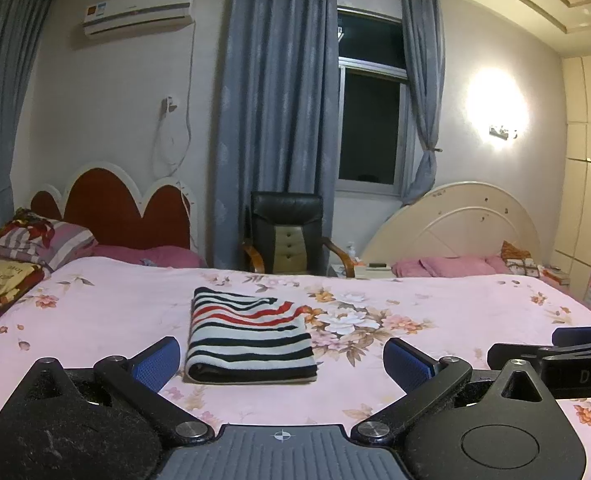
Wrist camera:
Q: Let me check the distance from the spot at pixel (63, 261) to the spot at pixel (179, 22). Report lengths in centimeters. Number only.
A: 168.2
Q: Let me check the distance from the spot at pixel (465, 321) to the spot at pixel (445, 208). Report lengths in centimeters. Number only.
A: 163.5
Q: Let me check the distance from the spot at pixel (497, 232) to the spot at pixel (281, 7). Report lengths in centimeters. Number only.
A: 237.3
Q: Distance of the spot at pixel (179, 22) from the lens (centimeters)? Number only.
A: 160.9
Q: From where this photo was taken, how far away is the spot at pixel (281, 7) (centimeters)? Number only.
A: 163.3
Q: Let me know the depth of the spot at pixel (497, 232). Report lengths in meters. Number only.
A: 2.223
